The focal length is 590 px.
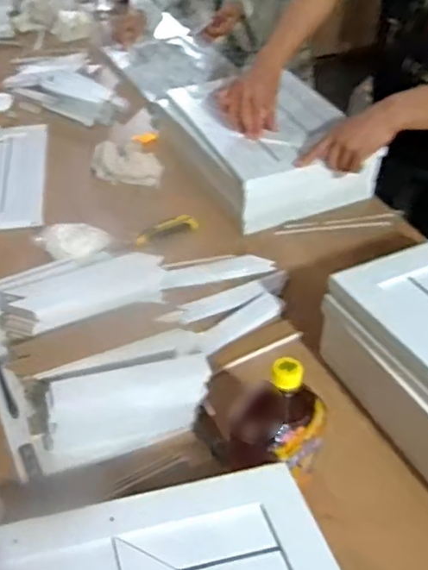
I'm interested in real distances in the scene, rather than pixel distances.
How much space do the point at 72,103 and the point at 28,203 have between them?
468mm

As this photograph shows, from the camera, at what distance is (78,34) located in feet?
6.643

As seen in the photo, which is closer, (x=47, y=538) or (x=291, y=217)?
(x=47, y=538)

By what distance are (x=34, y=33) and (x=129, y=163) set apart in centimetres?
100.7

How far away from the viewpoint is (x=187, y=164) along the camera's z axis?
51.62 inches

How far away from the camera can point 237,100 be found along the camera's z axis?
1198mm

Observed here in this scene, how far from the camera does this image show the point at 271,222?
1162 millimetres

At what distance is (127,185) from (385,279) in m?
0.686

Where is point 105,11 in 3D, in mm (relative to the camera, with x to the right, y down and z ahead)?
(-390, -934, 2171)

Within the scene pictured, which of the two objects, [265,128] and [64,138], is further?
[64,138]

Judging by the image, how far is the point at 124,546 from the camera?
20.79 inches

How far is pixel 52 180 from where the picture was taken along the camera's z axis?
1.336 meters

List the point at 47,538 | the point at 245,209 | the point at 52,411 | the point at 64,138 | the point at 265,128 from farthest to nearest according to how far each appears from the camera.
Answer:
1. the point at 64,138
2. the point at 265,128
3. the point at 245,209
4. the point at 52,411
5. the point at 47,538

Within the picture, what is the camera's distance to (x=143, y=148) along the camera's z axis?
4.376 feet

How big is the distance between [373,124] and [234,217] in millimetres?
288

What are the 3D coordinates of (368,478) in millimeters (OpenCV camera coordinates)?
(193, 247, 758)

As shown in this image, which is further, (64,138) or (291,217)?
(64,138)

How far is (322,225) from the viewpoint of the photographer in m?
1.198

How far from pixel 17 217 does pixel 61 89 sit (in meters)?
0.598

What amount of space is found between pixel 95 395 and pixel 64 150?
82.9 centimetres

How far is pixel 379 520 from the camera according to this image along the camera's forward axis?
0.714 metres

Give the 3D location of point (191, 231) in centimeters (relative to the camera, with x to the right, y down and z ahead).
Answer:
(-4.8, -10.0, 119.1)

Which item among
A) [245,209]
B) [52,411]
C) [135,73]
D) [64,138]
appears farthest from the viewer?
[135,73]
